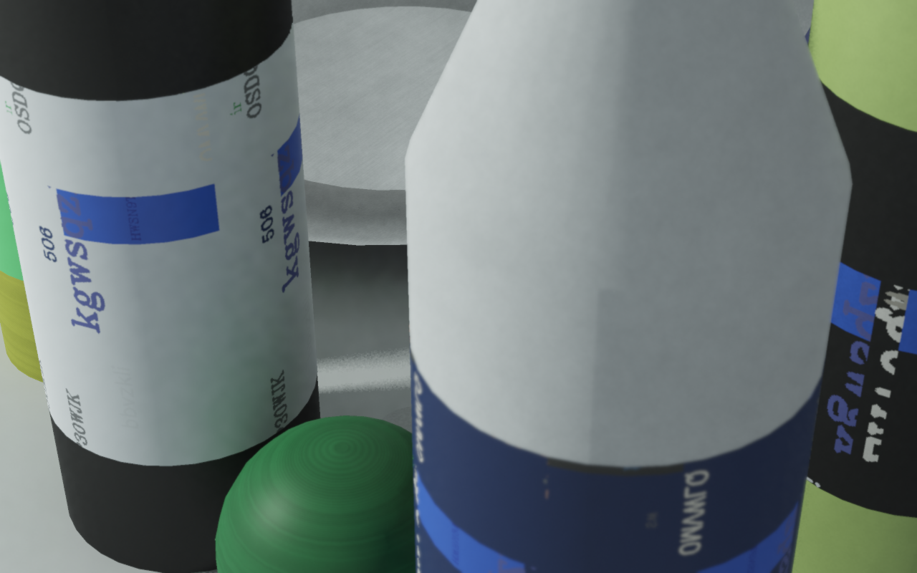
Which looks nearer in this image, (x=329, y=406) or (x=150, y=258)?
(x=150, y=258)

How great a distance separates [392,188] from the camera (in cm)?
62.0

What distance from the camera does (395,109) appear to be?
0.668 m

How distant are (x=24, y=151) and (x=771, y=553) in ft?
0.659

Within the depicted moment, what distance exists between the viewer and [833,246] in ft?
0.893

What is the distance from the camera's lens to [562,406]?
27.1cm

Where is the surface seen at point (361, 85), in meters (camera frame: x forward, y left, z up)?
(0.684, 0.040, 0.083)

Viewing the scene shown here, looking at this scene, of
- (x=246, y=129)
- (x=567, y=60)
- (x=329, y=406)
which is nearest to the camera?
(x=567, y=60)

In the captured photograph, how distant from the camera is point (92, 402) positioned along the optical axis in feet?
1.422

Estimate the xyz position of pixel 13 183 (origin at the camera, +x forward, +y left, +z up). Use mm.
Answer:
(408, 109, 25)

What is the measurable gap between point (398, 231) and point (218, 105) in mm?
193

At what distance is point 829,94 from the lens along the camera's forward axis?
38.0cm

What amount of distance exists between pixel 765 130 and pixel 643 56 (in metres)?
0.024

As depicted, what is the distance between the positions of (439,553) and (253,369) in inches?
5.26

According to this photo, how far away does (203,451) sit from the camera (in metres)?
0.440

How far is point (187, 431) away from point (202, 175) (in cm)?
7.7

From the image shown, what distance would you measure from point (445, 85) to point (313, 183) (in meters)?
0.352

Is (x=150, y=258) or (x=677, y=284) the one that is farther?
(x=150, y=258)

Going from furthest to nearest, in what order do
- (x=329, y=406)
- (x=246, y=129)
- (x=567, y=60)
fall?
(x=329, y=406)
(x=246, y=129)
(x=567, y=60)

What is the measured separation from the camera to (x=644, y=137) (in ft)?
0.819

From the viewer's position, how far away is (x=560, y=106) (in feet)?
0.826

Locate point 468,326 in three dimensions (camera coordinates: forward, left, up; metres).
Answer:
(0.273, -0.002, -0.007)
